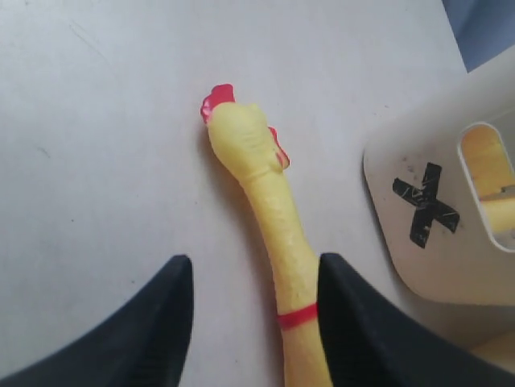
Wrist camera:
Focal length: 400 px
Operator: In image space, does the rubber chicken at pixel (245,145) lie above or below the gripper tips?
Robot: The rubber chicken at pixel (245,145) appears above the gripper tips in the picture.
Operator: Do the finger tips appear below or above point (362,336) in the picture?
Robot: In the picture, the finger tips are above point (362,336).
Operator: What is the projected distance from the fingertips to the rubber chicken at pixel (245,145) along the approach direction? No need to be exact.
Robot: 14 cm in the pointing direction.
